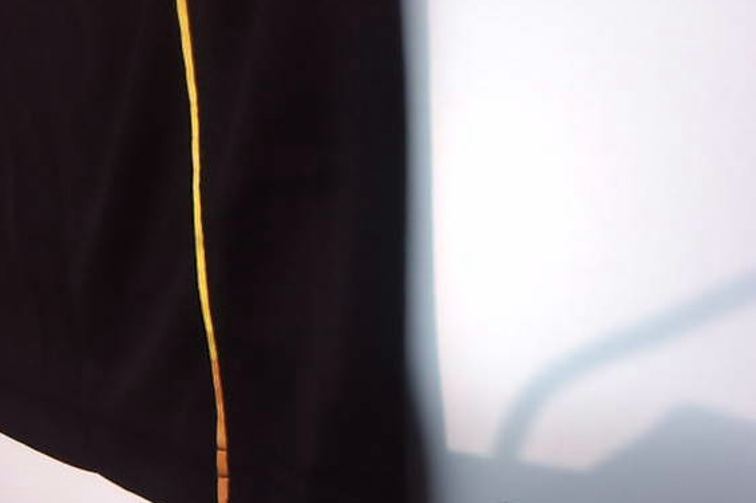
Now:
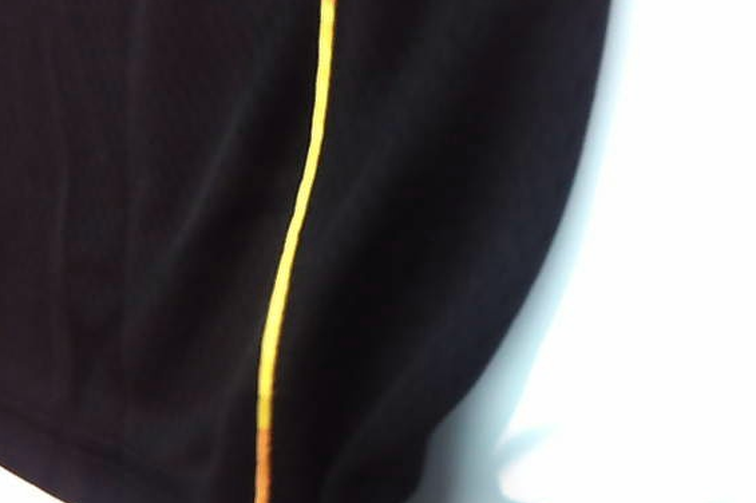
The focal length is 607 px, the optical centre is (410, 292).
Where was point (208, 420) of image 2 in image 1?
[146, 369]
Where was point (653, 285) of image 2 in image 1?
[478, 197]
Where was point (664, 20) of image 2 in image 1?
out of view
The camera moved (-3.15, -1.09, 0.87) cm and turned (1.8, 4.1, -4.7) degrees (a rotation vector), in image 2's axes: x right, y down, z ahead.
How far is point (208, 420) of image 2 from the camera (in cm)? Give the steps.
In image 1: (146, 369)
Lens distortion: small
Without the rotation = (146, 369) rotated by (-1.8, -4.1, 4.7) degrees = (85, 367)
Shift in x = 85 - 208 = -123 px
Pixels from centre = 85 - 410 = -325 px
Depth = (focal length * move right - pixels from centre * move ahead) / shift = (607 * (-3.15) - (-325) * 0.87) / (-123) = (-1912.05 - (-282.75)) / (-123) = -1629.3 / (-123) = 13.2 cm
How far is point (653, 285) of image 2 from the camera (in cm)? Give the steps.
In image 1: (478, 197)
Lens distortion: small
Without the rotation = (478, 197) rotated by (-1.8, -4.1, 4.7) degrees = (441, 221)
Shift in x = 441 - 653 = -212 px
Pixels from centre = 441 - 410 = 31 px
Depth = (focal length * move right - pixels from centre * move ahead) / shift = (607 * (-3.15) - 31 * 0.87) / (-212) = (-1912.05 - 26.97) / (-212) = -1939.02 / (-212) = 9.1 cm
